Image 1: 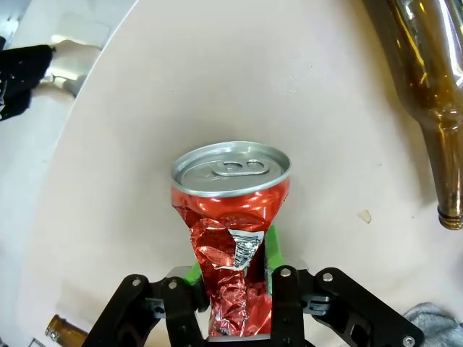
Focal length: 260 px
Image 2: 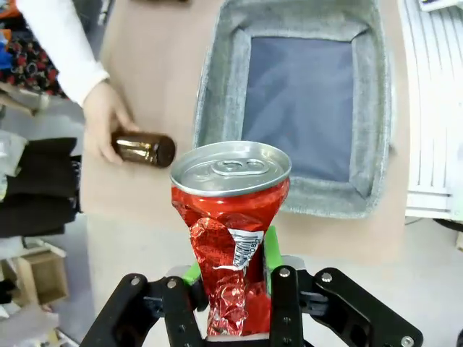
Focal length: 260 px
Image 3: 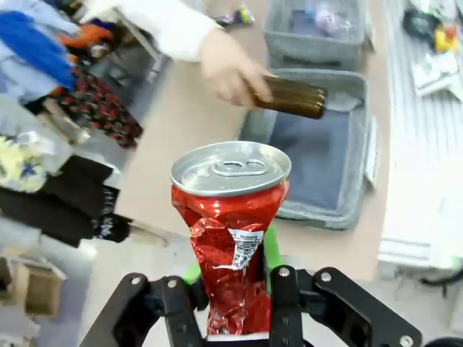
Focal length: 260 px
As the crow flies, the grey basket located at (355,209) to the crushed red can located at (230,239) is 303 mm.
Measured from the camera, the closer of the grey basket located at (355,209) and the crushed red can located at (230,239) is the crushed red can.
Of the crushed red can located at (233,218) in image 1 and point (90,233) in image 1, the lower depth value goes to the crushed red can located at (233,218) in image 1.
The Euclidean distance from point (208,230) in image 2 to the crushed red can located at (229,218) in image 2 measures 11 mm.
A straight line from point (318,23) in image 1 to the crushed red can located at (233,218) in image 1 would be 111 mm long.
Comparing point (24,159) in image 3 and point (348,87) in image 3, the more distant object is point (24,159) in image 3.
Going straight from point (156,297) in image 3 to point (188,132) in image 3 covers 554 mm.
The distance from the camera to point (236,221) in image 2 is 107 mm.
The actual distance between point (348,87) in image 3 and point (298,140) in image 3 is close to 151 mm.
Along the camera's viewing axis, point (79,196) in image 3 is 972 mm out.
